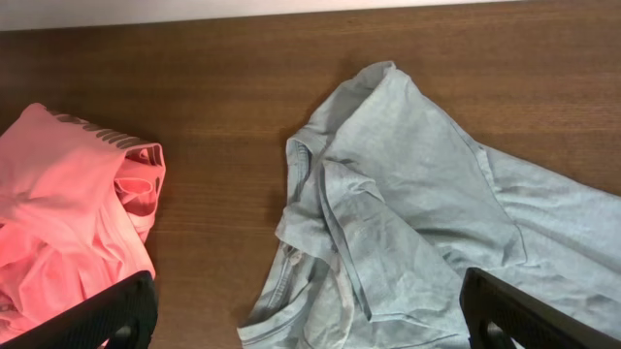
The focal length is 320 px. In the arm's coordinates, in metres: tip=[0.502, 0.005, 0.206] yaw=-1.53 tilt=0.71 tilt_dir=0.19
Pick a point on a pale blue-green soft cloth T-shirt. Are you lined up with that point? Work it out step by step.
Pale blue-green soft cloth T-shirt: at (417, 206)
Where the gripper would land if it went straight down: (337, 264)
Error right in the picture ≈ 0.074 m
Error up in the picture ≈ 0.052 m
Picture right, in the arm's axes = (cos(yaw), sin(yaw)) = (cos(-1.53), sin(-1.53)) = (0.041, -0.999)
Picture up, in the arm's axes = (-sin(yaw), cos(yaw)) = (0.999, 0.041)
Move = error right × picture right + error up × picture up = 0.074 × (0.041, -0.999) + 0.052 × (0.999, 0.041) = (0.055, -0.072) m
Goal = tip + move = (0.502, 0.005) + (0.055, -0.072) = (0.557, -0.067) m
Distance to move = √(0.055² + (-0.072)²) = 0.091 m
Lined up (within 0.02 m)? 0.091 ≥ 0.02, so no
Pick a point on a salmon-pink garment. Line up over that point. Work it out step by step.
Salmon-pink garment: at (82, 171)
Where the gripper would land if it went straight down: (337, 264)
Error right in the picture ≈ -0.231 m
Error up in the picture ≈ 0.081 m
Picture right, in the arm's axes = (cos(yaw), sin(yaw)) = (cos(-1.53), sin(-1.53)) = (0.041, -0.999)
Picture up, in the arm's axes = (-sin(yaw), cos(yaw)) = (0.999, 0.041)
Move = error right × picture right + error up × picture up = -0.231 × (0.041, -0.999) + 0.081 × (0.999, 0.041) = (0.071, 0.234) m
Goal = tip + move = (0.502, 0.005) + (0.071, 0.234) = (0.573, 0.239) m
Distance to move = √(0.071² + 0.234²) = 0.245 m
Already lined up (within 0.02 m)? 0.245 ≥ 0.02, so no
